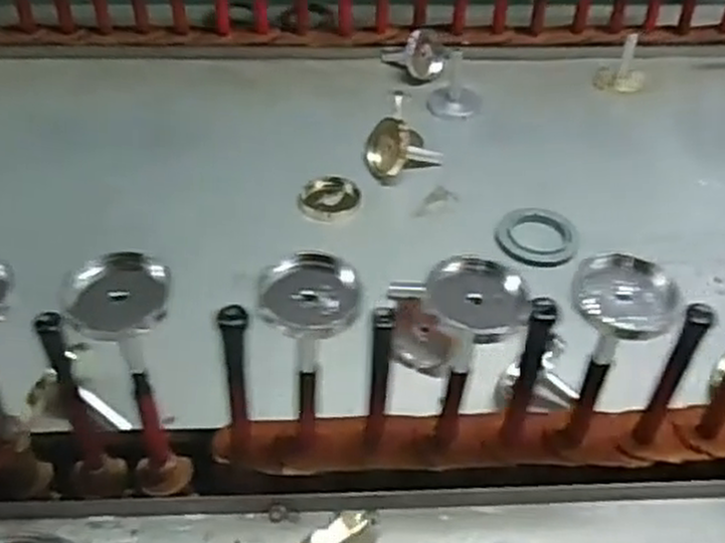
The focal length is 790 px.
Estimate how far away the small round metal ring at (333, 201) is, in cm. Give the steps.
Edge pixels: (297, 198), (361, 198)
Actual span ~ 6.8 cm
Span in pixels = 361 - 297 = 64 px
Distance from the camera = focal length * actual span / span in pixels = 790 * 6.8 / 64 = 83.9 cm
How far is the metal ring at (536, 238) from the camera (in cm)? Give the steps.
Edge pixels: (493, 237), (577, 237)
Actual span ~ 8.6 cm
Span in pixels = 577 - 493 = 84 px
Distance from the camera = focal length * actual span / span in pixels = 790 * 8.6 / 84 = 80.9 cm
